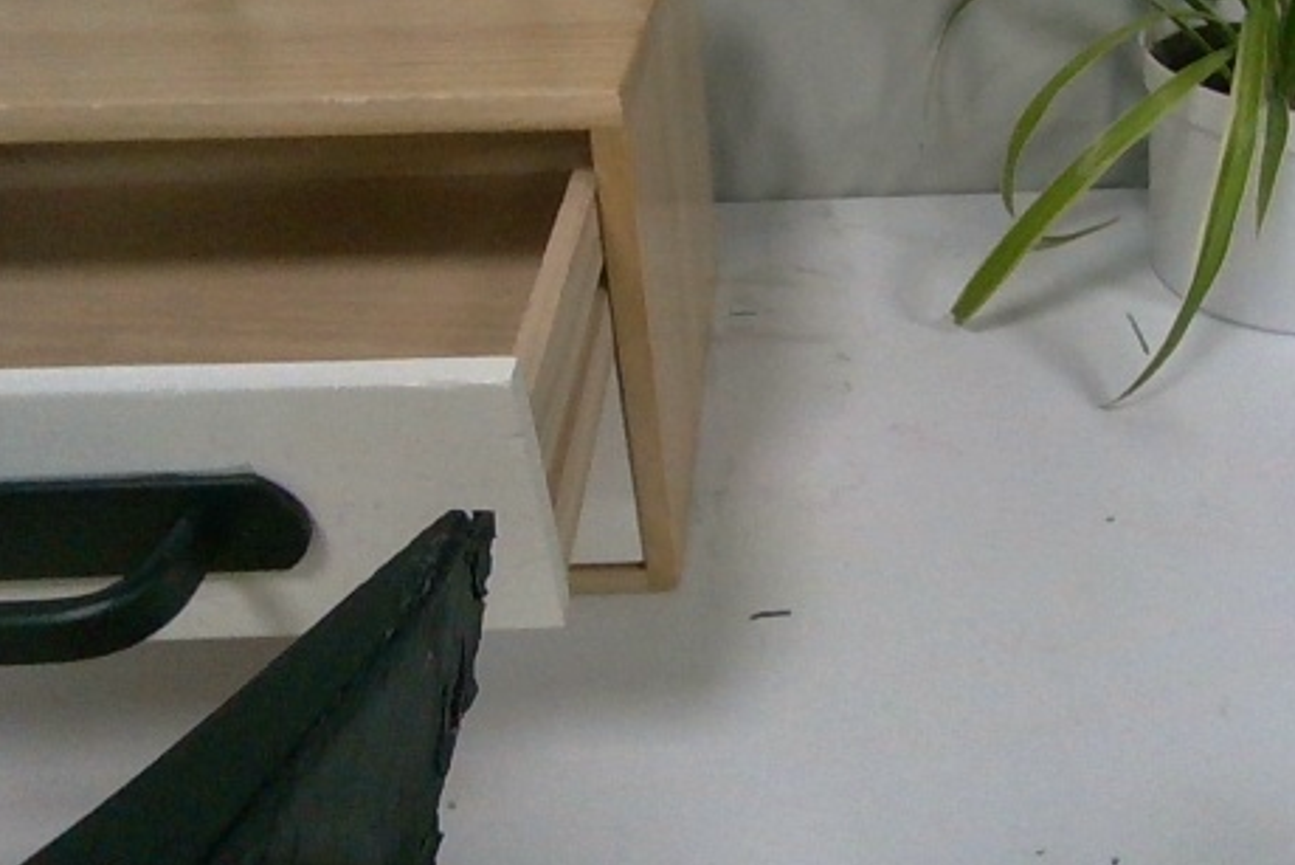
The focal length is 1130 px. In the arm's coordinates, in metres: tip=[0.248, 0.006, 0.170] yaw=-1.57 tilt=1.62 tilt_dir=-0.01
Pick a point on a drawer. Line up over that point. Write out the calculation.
Drawer: at (218, 483)
Spot straight below the gripper: below the image
Gap right in the image ≈ -0.136 m
Gap up in the image ≈ 0.113 m
Image right, in the arm's axes = (cos(yaw), sin(yaw)) = (cos(-1.57), sin(-1.57)) = (0.001, -1.000)
Image up, in the arm's axes = (-sin(yaw), cos(yaw)) = (1.000, 0.001)
Move = gap right · image right + gap up · image up = -0.136 · (0.001, -1.000) + 0.113 · (1.000, 0.001) = (0.113, 0.136) m
New position = tip + move = (0.248, 0.006) + (0.113, 0.136) = (0.361, 0.142) m
Distance to move = √(0.113² + 0.136²) = 0.177 m
Lined up to begin with (within 0.02 m)? 0.177 ≥ 0.02, so no
